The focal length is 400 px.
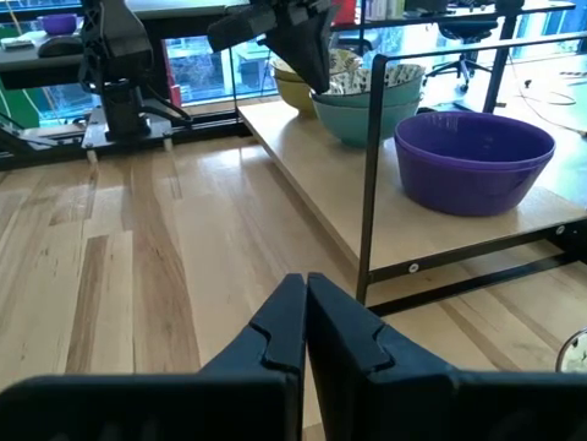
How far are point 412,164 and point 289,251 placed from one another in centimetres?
12.7

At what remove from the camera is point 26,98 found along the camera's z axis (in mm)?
2305

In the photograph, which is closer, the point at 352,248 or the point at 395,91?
the point at 352,248

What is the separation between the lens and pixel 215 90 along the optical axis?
10.936 feet

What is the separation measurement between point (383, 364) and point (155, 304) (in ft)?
0.912

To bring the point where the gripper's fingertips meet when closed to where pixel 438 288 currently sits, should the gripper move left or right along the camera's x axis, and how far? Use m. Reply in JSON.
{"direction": "right", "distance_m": 0.105}

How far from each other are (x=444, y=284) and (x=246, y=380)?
0.307 m

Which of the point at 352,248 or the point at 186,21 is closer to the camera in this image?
the point at 352,248

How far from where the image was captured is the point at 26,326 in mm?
290

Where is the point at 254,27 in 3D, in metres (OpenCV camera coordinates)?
(-0.031, -0.151, 0.313)

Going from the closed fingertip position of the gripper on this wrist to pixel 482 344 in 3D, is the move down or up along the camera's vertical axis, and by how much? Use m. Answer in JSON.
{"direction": "down", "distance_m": 0.062}

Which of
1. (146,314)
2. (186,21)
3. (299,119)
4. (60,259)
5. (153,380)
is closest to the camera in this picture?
(153,380)

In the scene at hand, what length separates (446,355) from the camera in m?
0.262

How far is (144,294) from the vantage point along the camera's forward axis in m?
0.317

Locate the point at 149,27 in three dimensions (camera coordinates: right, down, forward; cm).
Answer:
(-34.3, -45.8, 93.5)

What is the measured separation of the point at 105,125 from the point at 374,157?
1.663ft

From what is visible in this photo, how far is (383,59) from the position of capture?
0.193 metres

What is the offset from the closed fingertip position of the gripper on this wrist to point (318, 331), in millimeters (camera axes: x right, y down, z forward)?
(1, 4, -25)

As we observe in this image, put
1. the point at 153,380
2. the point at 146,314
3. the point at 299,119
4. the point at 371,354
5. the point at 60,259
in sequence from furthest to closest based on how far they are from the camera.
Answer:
the point at 299,119
the point at 60,259
the point at 146,314
the point at 371,354
the point at 153,380

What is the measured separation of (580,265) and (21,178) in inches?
24.30

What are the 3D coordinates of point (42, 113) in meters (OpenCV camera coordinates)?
(-1.645, -0.700, 2.525)

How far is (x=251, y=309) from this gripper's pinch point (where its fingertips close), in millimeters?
201

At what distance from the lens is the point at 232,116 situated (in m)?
0.623

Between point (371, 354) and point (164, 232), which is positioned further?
point (164, 232)

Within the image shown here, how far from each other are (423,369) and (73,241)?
1.304 ft

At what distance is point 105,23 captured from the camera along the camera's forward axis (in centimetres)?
47.7

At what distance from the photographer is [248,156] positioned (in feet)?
1.768
